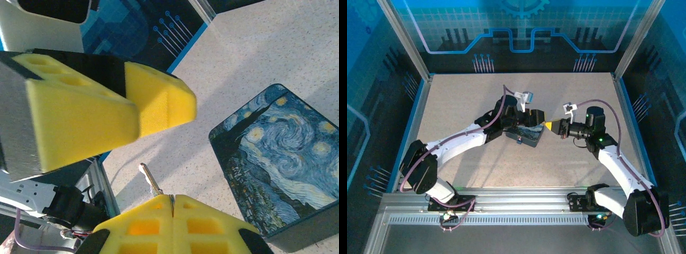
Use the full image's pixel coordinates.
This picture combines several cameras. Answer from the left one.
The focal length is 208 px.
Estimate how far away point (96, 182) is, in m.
0.703
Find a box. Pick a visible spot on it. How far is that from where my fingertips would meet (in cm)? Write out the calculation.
Where the fingertips would meet: pixel (173, 206), depth ≈ 9.3 cm
Box: pixel (281, 169), depth ≈ 22.1 cm
Ahead = object depth − fingertip depth = 22.1 − 9.3 = 12.8 cm
Right of the fingertips ≈ 11.7 cm
Down from the fingertips ≈ 0.9 cm
Straight-line distance = √(ahead² + right² + down²) = √(12.8² + 11.7² + 0.9²) = 17.4 cm
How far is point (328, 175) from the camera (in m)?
0.188
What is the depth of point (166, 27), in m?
0.799
